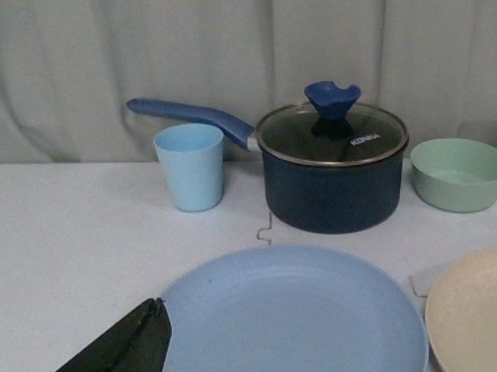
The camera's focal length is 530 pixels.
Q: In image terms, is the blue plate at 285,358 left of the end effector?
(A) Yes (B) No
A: A
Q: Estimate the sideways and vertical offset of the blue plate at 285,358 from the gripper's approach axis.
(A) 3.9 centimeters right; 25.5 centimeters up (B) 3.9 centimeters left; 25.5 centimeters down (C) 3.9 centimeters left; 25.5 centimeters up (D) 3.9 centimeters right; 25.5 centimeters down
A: B
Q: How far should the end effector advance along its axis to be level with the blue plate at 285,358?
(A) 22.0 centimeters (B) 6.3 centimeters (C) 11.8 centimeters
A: A
